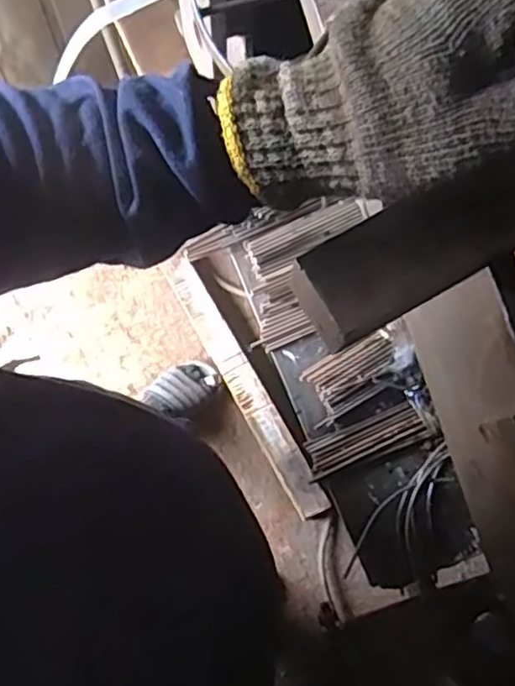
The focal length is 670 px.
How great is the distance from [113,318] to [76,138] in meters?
1.104

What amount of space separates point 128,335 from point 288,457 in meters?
0.410

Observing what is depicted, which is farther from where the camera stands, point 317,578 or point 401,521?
point 317,578

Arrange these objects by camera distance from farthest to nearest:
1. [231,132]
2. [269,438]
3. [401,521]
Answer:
1. [269,438]
2. [401,521]
3. [231,132]

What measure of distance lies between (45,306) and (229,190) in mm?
1128

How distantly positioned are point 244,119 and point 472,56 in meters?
0.091

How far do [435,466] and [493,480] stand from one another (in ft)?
1.366

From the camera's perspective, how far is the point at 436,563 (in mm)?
912

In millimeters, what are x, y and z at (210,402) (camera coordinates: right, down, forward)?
(-94, 118, 1316)

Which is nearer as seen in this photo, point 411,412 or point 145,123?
point 145,123

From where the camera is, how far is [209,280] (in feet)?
4.425

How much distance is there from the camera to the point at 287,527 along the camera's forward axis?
4.259ft

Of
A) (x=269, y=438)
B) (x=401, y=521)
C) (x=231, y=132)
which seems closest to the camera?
(x=231, y=132)

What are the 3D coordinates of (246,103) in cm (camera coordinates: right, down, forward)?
(-0.5, -10.0, 28.3)

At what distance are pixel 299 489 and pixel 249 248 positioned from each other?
52.5 centimetres

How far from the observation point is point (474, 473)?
0.509m

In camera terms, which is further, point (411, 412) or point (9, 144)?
point (411, 412)

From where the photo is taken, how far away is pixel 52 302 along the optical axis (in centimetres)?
135.7

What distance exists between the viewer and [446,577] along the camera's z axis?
35.71 inches

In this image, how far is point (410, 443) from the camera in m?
0.926

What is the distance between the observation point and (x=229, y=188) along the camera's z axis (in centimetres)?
30.5

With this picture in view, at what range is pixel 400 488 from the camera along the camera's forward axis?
0.921 meters

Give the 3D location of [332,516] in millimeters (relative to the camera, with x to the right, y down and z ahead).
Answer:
(140, 331, 1280)
